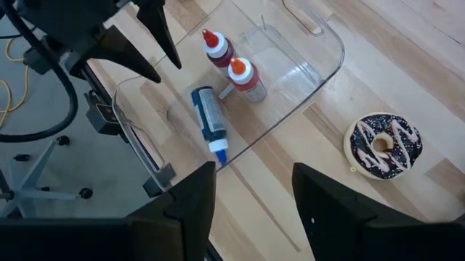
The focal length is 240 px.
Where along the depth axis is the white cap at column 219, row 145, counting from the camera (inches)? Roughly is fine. approximately 13 in
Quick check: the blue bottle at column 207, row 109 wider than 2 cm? yes
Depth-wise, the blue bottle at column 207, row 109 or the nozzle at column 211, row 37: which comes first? the nozzle
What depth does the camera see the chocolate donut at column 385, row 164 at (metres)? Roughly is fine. approximately 0.28 m
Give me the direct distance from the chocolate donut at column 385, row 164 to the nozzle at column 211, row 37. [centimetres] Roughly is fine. approximately 25 cm
